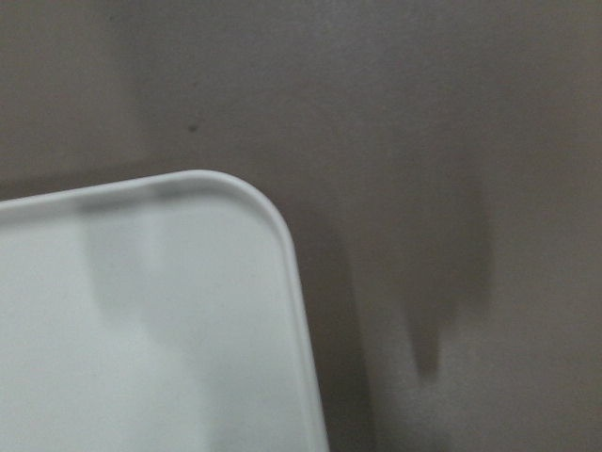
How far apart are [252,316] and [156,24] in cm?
11.6

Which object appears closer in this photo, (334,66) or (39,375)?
(334,66)

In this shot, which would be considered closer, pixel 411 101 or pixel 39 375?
pixel 411 101

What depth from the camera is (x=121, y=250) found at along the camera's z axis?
0.172 metres

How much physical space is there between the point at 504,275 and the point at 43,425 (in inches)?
7.80

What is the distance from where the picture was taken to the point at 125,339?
177mm

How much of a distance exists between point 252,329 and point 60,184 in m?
0.095

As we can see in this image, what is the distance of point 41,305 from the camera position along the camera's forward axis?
17.6 cm

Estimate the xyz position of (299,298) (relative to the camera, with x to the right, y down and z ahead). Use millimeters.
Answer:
(-1, 29, 170)

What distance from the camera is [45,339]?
0.582 ft

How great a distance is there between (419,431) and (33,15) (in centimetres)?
22.2

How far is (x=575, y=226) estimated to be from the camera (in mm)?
162

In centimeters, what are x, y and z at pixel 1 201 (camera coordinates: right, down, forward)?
(-12.1, -0.9, 17.4)

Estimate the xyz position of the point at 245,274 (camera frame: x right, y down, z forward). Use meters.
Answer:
(-0.022, 0.020, 0.171)

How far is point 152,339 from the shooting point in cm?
17.6

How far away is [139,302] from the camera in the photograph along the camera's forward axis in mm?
175

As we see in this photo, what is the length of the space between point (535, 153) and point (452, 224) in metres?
0.039

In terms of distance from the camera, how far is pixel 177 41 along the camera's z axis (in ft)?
0.525

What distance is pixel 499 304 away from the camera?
0.169m

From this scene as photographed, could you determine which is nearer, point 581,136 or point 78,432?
point 581,136

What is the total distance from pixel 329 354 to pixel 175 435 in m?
0.073
